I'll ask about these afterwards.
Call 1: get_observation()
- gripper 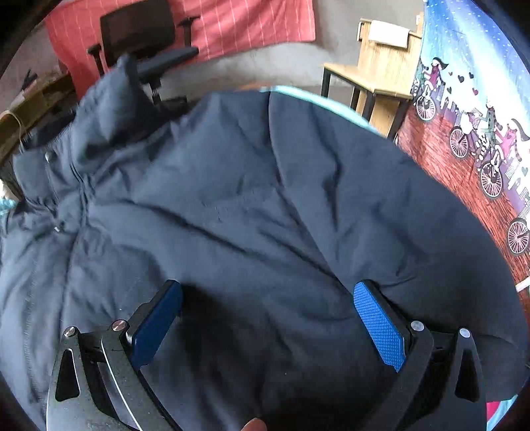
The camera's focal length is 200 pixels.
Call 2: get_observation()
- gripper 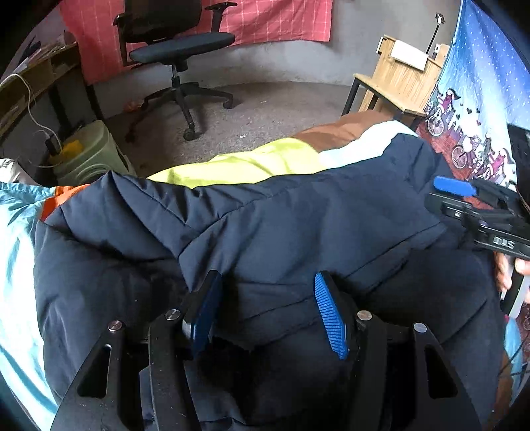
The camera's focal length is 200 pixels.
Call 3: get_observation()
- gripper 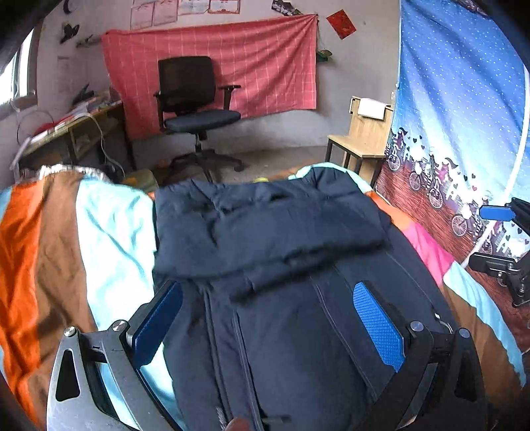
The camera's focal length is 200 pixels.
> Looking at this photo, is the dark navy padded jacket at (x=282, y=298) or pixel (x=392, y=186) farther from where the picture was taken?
pixel (x=392, y=186)
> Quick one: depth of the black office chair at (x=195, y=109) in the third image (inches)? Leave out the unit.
53.1
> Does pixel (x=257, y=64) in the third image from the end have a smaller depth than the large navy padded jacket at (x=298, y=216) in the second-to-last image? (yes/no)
No
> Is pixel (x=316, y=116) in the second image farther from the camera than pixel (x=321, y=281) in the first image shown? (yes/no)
Yes
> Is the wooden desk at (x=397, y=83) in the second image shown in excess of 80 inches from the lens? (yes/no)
No
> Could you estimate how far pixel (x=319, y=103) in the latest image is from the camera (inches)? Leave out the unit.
72.2
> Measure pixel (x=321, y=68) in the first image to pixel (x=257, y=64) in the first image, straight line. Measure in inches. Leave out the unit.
21.8
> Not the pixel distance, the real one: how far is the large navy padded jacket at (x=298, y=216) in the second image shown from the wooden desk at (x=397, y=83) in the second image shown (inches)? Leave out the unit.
50.3
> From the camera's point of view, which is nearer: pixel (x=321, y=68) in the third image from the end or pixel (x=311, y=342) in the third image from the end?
pixel (x=311, y=342) in the third image from the end
